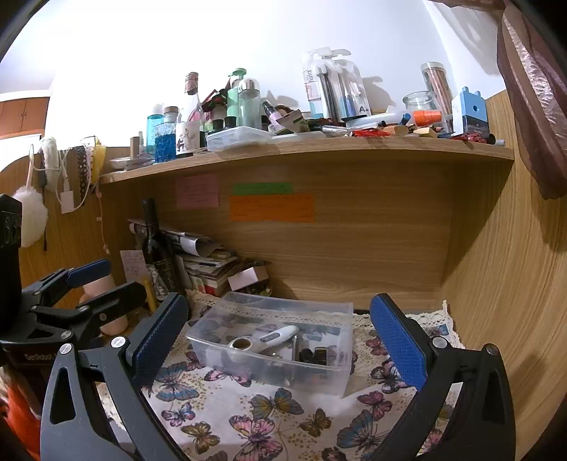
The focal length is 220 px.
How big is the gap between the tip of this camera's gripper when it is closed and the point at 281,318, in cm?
35.3

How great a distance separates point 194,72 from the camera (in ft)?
0.951

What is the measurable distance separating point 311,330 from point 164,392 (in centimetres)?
30.5

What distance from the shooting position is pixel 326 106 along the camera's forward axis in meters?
0.355

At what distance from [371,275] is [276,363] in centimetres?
30.3

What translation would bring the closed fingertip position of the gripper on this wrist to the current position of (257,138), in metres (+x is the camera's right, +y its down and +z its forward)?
(-0.026, -0.149, 0.108)

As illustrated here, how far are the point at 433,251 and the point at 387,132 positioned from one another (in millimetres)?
330

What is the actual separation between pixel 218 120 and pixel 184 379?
0.460 metres

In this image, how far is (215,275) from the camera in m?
0.462

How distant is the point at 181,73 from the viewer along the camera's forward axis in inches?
18.58

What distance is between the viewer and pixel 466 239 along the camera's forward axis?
11.46 inches

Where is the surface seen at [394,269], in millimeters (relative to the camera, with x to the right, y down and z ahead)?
(261, 77, 436)

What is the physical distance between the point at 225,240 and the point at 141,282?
25.7 centimetres

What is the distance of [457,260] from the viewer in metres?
0.325

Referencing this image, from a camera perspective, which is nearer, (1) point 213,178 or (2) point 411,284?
(2) point 411,284

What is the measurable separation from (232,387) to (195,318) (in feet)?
0.733

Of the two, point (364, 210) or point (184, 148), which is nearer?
point (184, 148)

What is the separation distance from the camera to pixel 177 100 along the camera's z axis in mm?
500

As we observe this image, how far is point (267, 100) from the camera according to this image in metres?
0.436

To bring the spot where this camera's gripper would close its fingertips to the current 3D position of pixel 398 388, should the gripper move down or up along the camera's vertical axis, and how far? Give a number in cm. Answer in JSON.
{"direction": "down", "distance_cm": 19.9}

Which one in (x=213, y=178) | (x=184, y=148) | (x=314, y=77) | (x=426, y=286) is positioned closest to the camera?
(x=184, y=148)

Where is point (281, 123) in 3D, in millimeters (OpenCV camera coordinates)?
(3, -121, 217)

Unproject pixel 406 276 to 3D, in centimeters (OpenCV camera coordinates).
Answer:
(29.2, 9.3, 42.9)

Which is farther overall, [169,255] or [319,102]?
[169,255]

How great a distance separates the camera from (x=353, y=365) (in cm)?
30.8

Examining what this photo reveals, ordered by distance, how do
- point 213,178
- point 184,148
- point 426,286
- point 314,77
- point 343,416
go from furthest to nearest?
1. point 213,178
2. point 426,286
3. point 314,77
4. point 184,148
5. point 343,416

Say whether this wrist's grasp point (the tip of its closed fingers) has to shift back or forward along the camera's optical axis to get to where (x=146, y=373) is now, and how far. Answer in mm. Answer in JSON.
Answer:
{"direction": "back", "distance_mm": 69}
